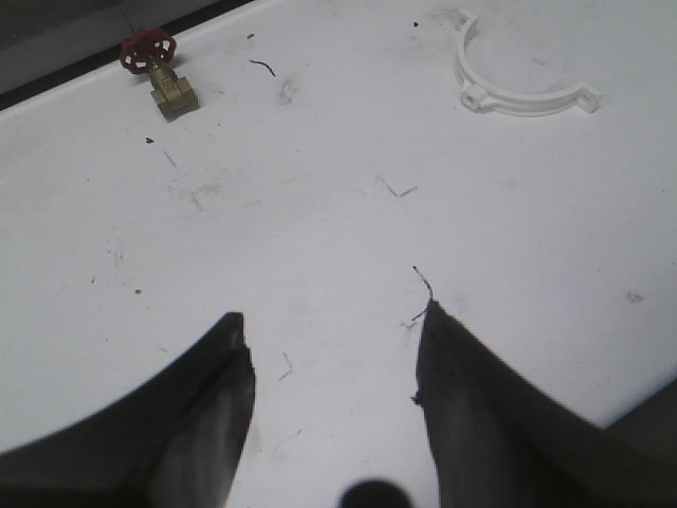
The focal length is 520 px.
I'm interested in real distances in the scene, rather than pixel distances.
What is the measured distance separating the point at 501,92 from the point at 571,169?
0.084 meters

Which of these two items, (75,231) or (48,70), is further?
(48,70)

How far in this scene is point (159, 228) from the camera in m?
0.410

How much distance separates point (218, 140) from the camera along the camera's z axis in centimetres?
45.0

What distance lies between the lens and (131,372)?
354 mm

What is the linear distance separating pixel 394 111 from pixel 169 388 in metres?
0.393

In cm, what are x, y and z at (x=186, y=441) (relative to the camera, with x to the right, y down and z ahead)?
(-2.2, 3.1, 7.6)

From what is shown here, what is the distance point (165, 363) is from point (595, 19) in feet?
1.539

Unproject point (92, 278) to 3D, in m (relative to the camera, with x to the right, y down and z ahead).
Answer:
(-0.186, 0.036, 0.393)

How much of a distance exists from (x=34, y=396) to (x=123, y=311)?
0.251ft

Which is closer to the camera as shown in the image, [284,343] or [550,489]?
[550,489]

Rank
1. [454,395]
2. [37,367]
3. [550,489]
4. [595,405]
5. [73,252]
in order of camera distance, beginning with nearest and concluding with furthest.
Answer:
[550,489] < [454,395] < [595,405] < [37,367] < [73,252]

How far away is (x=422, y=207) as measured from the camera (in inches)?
15.70

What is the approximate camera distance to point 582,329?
1.119 ft

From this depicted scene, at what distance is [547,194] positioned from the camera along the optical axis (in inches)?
15.53

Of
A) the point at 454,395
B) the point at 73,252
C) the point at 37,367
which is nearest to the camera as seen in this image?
the point at 454,395

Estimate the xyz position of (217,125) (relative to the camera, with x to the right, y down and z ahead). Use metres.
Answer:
(-0.107, -0.092, 0.458)

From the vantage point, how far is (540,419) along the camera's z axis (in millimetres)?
75

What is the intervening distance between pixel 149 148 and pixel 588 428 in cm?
43.7

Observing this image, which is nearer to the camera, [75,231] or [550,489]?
[550,489]

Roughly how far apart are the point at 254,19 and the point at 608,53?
0.331m

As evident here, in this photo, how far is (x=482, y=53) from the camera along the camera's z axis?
47.1cm

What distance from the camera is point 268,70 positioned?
48.5 cm
